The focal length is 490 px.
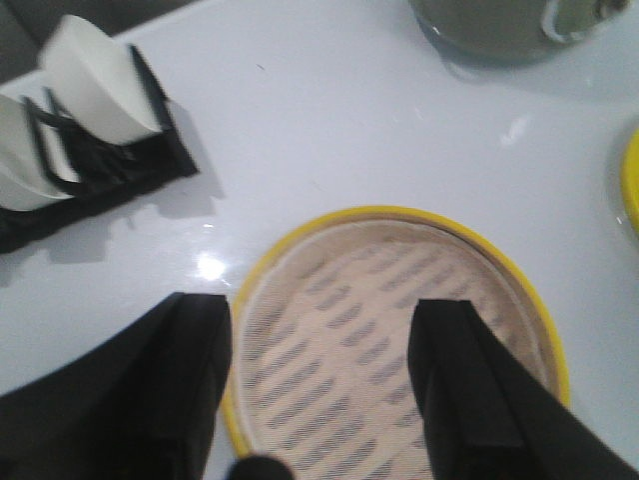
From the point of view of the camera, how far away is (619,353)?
0.409 meters

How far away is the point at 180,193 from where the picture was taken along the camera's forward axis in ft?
1.700

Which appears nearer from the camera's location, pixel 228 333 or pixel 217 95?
pixel 228 333

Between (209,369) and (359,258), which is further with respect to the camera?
(359,258)

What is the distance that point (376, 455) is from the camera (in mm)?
314

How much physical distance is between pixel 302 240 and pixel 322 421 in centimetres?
12.0

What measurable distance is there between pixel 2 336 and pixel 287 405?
0.316m

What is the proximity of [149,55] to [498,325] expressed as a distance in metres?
0.505

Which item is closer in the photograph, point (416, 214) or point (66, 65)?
point (416, 214)

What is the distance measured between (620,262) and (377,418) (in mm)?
275

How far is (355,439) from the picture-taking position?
1.046 feet

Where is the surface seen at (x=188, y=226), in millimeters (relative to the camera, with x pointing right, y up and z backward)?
(-135, -9, -501)

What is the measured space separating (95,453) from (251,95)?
1.724ft

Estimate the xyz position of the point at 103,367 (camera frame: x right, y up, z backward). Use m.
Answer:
(-0.036, -0.025, -0.082)

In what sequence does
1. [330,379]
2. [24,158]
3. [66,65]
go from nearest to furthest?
[330,379], [66,65], [24,158]

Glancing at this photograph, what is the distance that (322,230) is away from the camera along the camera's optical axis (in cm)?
34.1

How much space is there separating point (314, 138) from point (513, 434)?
47.6 cm

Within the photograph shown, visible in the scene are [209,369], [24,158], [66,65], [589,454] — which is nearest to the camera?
[589,454]

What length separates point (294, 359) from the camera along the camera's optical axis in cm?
34.0

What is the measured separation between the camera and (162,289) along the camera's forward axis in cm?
47.6

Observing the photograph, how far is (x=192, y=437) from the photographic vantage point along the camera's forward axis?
81mm

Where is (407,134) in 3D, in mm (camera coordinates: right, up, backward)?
(94, 89, -523)

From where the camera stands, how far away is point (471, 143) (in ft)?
1.673
